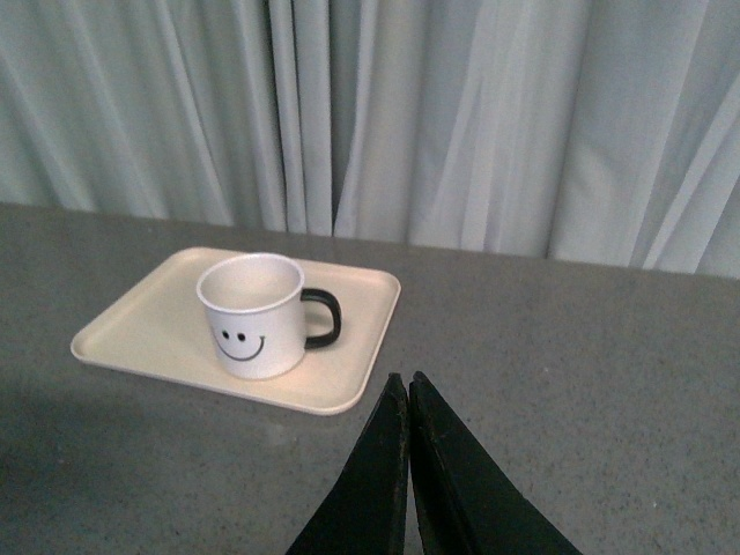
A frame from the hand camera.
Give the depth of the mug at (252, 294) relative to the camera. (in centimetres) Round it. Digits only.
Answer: 47
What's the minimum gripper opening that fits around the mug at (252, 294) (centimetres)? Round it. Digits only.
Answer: 11
